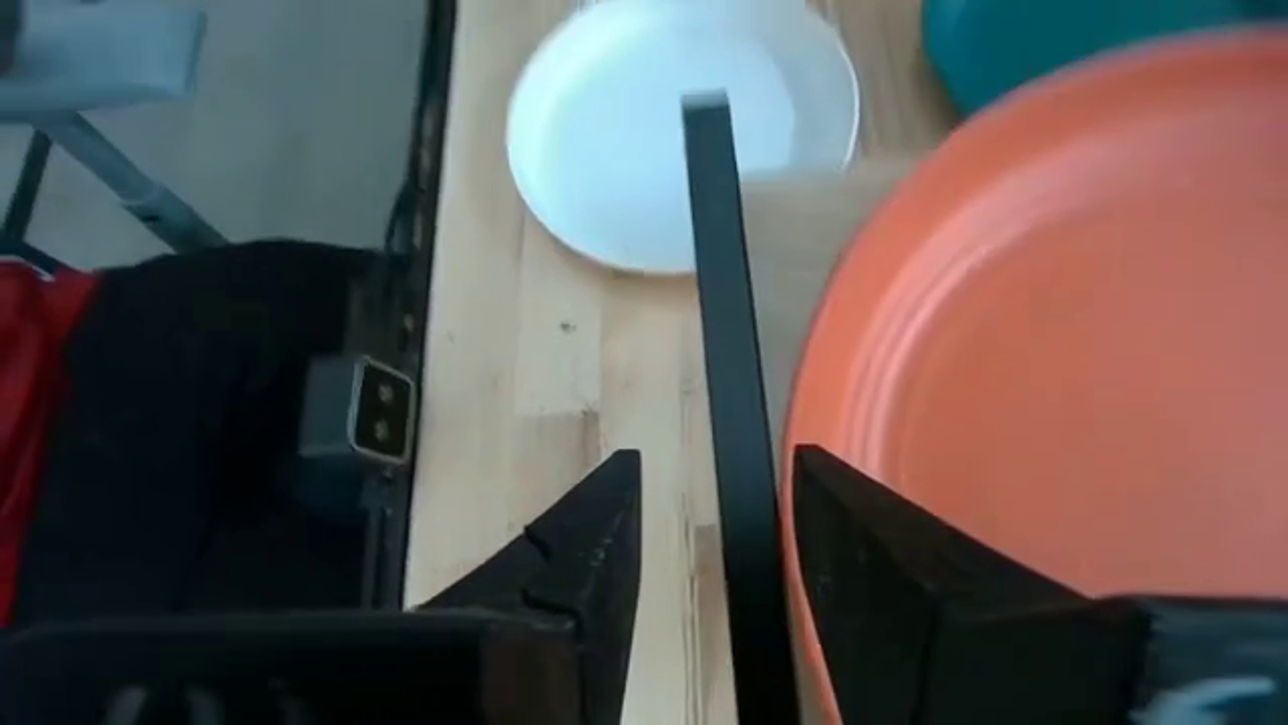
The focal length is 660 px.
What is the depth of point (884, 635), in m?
0.070
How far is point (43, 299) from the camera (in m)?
0.538
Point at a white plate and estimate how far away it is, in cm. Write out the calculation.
Pixel: (636, 53)
Opposite edges: (508, 136), (856, 136)
Apparent size = 856 - 508 = 348 px
Actual size ≈ 19.1 cm
Distance from the camera = focal length · actual size / apparent size = 660 · 19.1 / 348 = 36.2 cm
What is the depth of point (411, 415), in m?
0.330
